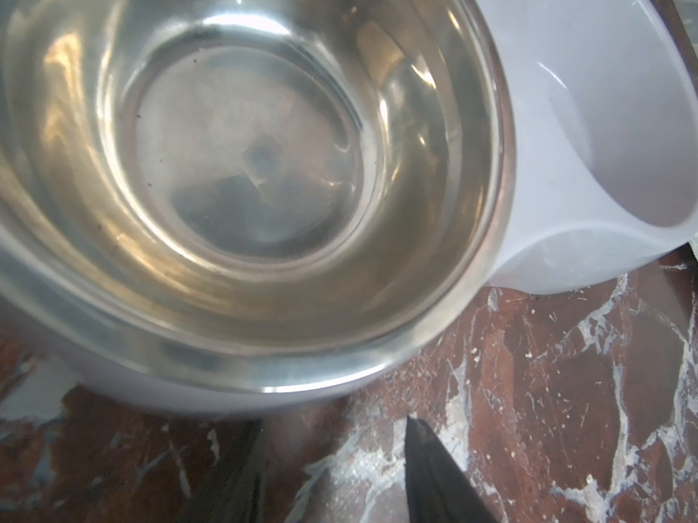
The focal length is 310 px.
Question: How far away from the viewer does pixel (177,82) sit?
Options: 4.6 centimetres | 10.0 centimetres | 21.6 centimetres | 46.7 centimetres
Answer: 10.0 centimetres

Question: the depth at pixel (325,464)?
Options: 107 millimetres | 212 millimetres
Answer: 107 millimetres

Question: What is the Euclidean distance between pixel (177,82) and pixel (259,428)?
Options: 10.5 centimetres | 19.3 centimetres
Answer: 10.5 centimetres

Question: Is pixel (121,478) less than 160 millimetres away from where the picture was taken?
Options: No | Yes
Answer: Yes

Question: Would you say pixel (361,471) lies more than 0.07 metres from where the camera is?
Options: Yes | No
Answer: Yes

